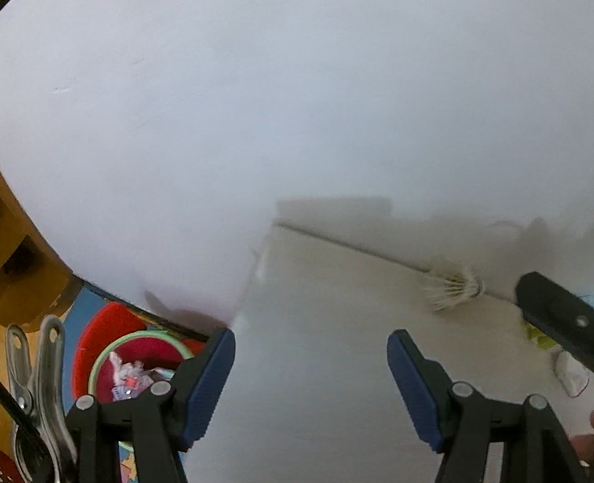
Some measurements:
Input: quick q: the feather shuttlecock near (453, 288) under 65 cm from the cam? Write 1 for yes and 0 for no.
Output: 1
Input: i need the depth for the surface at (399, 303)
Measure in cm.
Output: The surface at (399, 303) sits 29.5 cm from the camera.
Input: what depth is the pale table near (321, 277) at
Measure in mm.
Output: The z-distance from the camera to the pale table near (321, 277) is 296 mm.
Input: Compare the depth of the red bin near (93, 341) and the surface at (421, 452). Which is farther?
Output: Between the red bin near (93, 341) and the surface at (421, 452), the greater distance from the camera belongs to the red bin near (93, 341).
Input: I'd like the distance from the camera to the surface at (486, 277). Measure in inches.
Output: Measured from the camera, the surface at (486, 277) is 11.0 in away.
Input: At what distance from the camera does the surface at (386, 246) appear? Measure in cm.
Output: In camera coordinates, the surface at (386, 246) has a depth of 28.7 cm.
